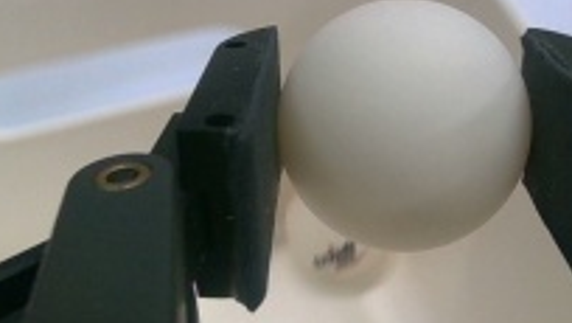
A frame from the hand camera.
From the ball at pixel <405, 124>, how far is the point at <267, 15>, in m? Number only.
0.08
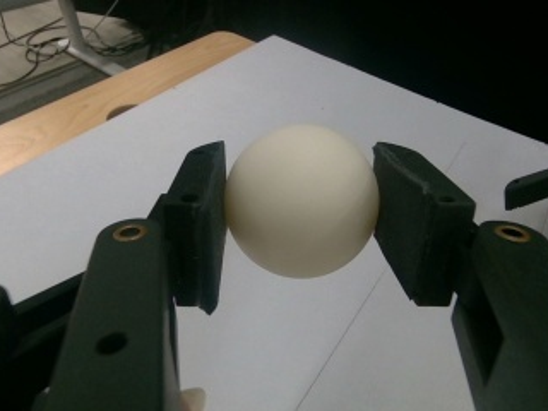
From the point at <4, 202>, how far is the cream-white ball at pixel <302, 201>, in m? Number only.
0.30
